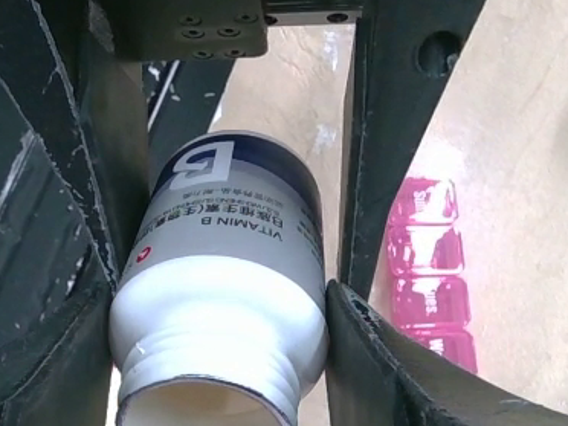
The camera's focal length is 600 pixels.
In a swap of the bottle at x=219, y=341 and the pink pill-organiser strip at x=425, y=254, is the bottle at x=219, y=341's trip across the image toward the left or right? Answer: right
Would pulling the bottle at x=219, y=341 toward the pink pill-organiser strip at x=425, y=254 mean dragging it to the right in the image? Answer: yes
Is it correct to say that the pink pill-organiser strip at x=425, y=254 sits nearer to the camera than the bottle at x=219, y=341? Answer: no
